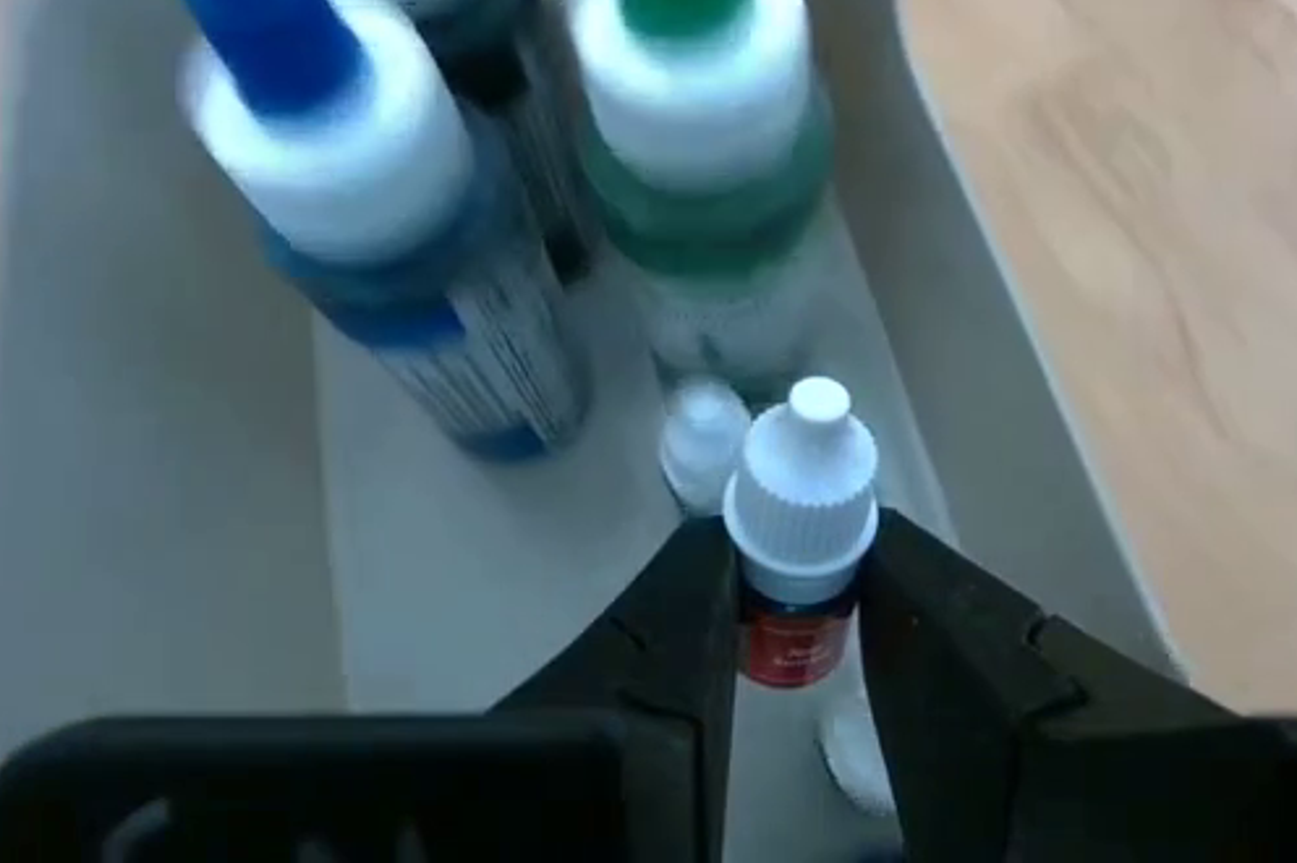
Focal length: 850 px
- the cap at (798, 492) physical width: 1.5 cm
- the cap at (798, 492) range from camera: 8.5 cm
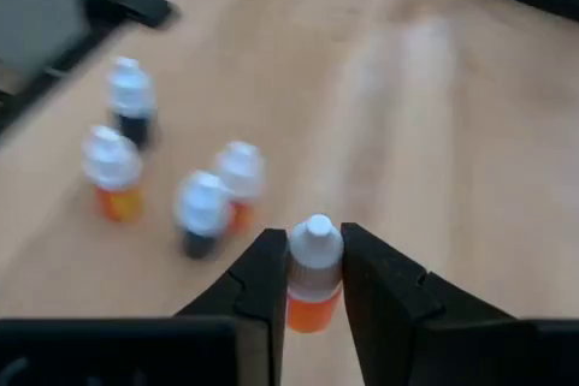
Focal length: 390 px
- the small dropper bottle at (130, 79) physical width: 1.8 cm
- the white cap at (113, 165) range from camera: 14.8 cm
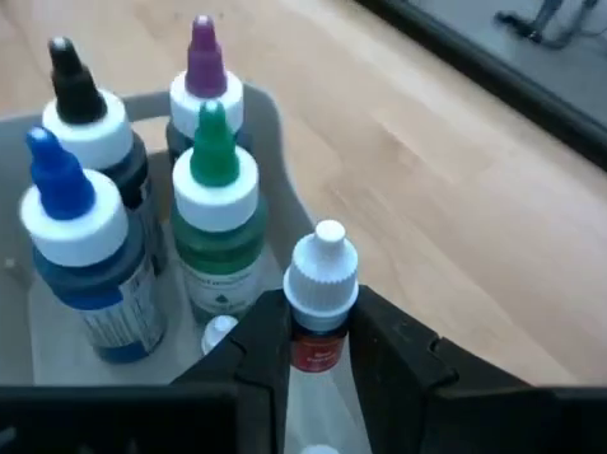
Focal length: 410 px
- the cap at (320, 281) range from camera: 8.7 cm
